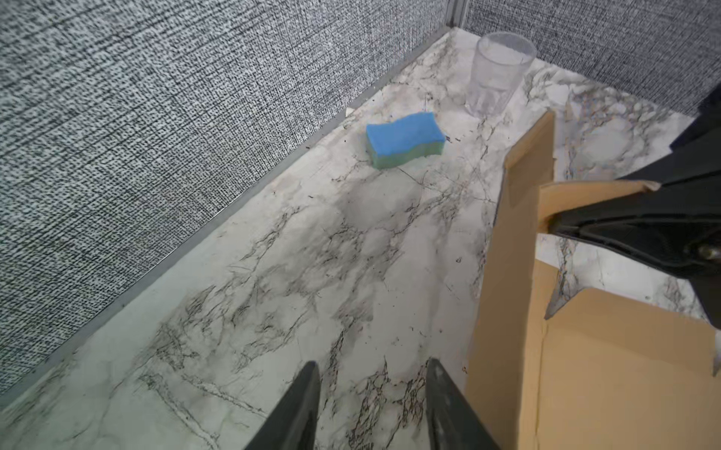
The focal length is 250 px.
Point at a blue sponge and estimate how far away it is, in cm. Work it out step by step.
Pixel: (406, 138)
Opposite edges: (367, 149), (441, 131)
Size in pixels = √((441 - 367)² + (149 - 131)²) = 76 px
True size ≈ 11.4 cm
Distance from the camera = focal length · true size / size in pixels = 250 · 11.4 / 76 = 37.5 cm
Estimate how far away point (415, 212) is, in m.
0.351
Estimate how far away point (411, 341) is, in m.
0.278
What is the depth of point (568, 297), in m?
0.294
